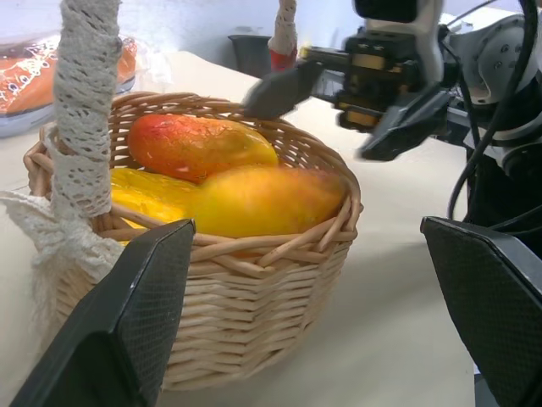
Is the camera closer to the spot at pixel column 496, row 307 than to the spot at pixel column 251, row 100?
Yes
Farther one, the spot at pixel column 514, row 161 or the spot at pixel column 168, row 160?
The spot at pixel column 514, row 161
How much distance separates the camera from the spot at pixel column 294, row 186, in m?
0.193 m
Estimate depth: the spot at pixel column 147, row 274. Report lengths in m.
0.067 m
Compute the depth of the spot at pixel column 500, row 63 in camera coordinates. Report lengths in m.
0.250 m
